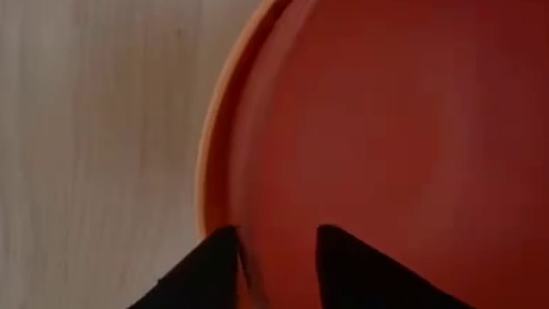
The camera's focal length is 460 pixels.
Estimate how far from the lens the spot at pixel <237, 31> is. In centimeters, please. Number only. 17.3
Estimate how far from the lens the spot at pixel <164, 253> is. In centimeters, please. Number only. 18.5
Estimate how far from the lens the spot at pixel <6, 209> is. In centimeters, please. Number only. 16.8
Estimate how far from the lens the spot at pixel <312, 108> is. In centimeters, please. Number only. 15.3
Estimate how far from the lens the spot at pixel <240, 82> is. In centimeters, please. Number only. 11.7
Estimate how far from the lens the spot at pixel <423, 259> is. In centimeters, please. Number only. 17.4
